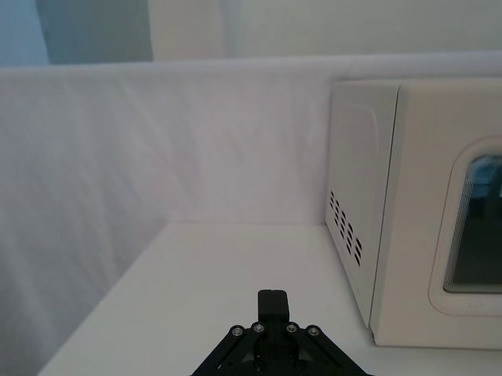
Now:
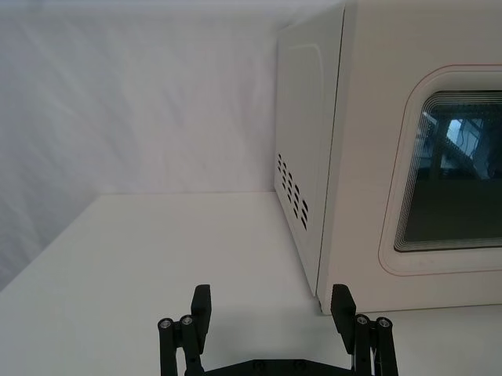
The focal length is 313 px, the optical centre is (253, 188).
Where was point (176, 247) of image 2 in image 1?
[238, 274]
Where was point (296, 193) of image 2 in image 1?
[350, 231]
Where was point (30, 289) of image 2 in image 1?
[123, 303]
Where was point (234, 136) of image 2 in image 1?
[289, 173]
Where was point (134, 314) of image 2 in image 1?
[208, 332]
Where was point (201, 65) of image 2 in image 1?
[262, 112]
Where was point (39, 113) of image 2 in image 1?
[125, 152]
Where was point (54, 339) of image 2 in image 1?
[147, 347]
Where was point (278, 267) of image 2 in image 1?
[332, 298]
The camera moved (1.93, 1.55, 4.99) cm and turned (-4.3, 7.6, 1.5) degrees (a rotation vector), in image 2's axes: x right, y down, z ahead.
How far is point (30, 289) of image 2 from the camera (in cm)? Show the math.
In image 1: (123, 303)
Lens distortion: small
Corrected for the turn = (123, 303) rotated by (4.3, -7.6, -1.5) degrees = (78, 288)
Disparity in x = 78 - 30 = 48 px
Pixels from centre = 78 - 253 = -175 px
Depth = (focal length * move right - pixels from centre * move ahead) / disparity = (313 * 1.93 - (-175) * 4.99) / 48 = (604.09 - (-873.25)) / 48 = 1477.34 / 48 = 30.8 cm
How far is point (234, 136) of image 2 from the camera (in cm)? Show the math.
In image 1: (289, 173)
Lens distortion: small
Corrected for the turn = (289, 173) rotated by (4.3, -7.6, -1.5) degrees = (247, 149)
Disparity in x = 247 - 234 = 13 px
Pixels from centre = 247 - 253 = -6 px
Depth = (focal length * move right - pixels from centre * move ahead) / disparity = (313 * 1.93 - (-6) * 4.99) / 13 = (604.09 - (-29.94)) / 13 = 634.03 / 13 = 48.8 cm
